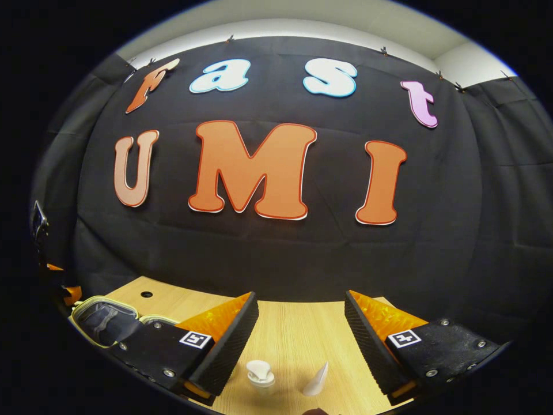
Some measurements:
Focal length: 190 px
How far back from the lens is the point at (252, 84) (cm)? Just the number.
47.9
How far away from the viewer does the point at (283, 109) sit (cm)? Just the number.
48.7
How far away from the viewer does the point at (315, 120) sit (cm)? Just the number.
48.8
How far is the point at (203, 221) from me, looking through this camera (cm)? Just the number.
54.0
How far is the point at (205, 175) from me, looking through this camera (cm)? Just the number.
51.4
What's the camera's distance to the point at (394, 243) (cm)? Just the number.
54.1
